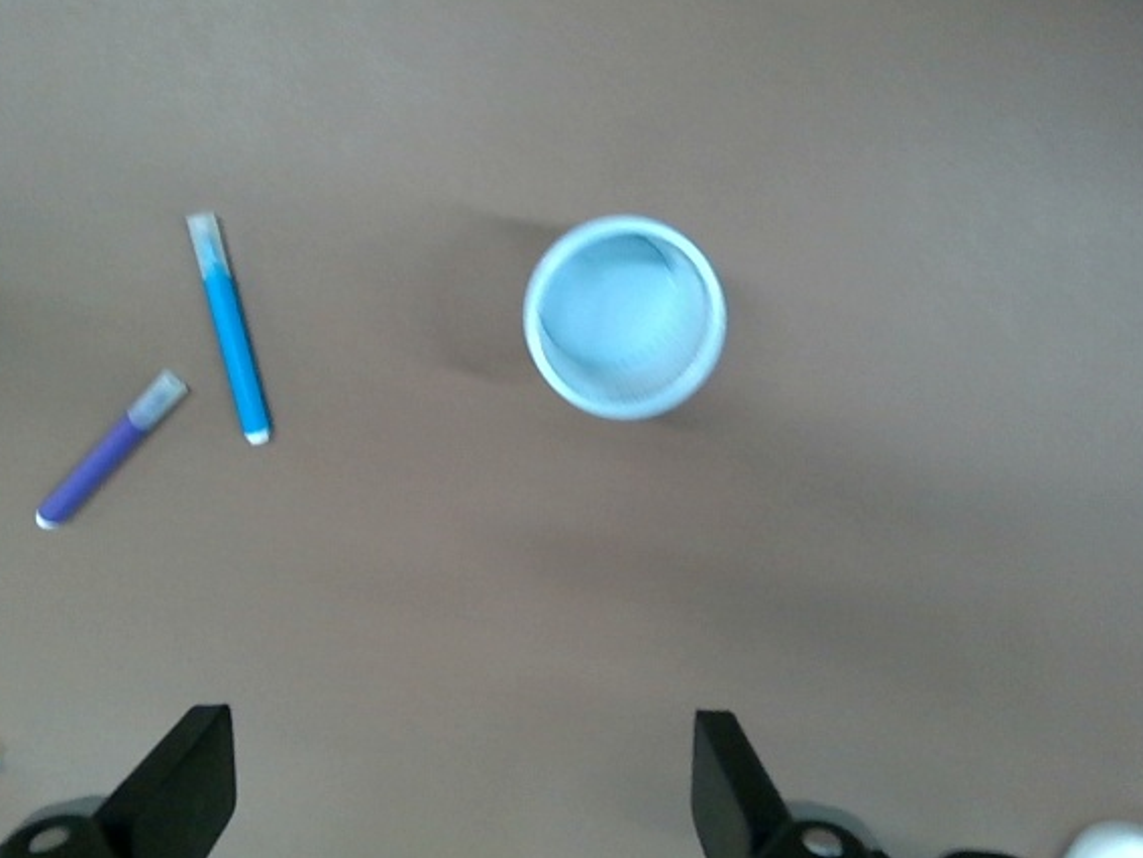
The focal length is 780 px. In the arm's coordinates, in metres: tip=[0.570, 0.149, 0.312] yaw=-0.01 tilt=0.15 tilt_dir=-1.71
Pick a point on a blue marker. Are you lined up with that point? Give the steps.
Blue marker: at (202, 225)
Going straight down, the gripper lands at: (510, 405)
Error right in the image ≈ -0.170 m
Error up in the image ≈ 0.107 m
Image right, in the arm's axes = (cos(yaw), sin(yaw)) = (cos(-0.01), sin(-0.01)) = (1.000, -0.010)
Image up, in the arm's axes = (-sin(yaw), cos(yaw)) = (0.010, 1.000)
Move = error right × image right + error up × image up = -0.170 × (1.000, -0.010) + 0.107 × (0.010, 1.000) = (-0.169, 0.109) m
Target = tip + move = (0.570, 0.149) + (-0.169, 0.109) = (0.401, 0.258) m
Distance to move = √((-0.169)² + 0.109²) = 0.201 m
Lined up (within 0.02 m)? 0.201 ≥ 0.02, so no
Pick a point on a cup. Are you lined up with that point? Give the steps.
Cup: at (625, 305)
Going straight down, the gripper lands at: (510, 405)
Error right in the image ≈ 0.066 m
Error up in the image ≈ 0.058 m
Image right, in the arm's axes = (cos(yaw), sin(yaw)) = (cos(-0.01), sin(-0.01)) = (1.000, -0.010)
Image up, in the arm's axes = (-sin(yaw), cos(yaw)) = (0.010, 1.000)
Move = error right × image right + error up × image up = 0.066 × (1.000, -0.010) + 0.058 × (0.010, 1.000) = (0.067, 0.057) m
Target = tip + move = (0.570, 0.149) + (0.067, 0.057) = (0.637, 0.206) m
Distance to move = √(0.067² + 0.057²) = 0.088 m
Lined up (within 0.02 m)? 0.088 ≥ 0.02, so no
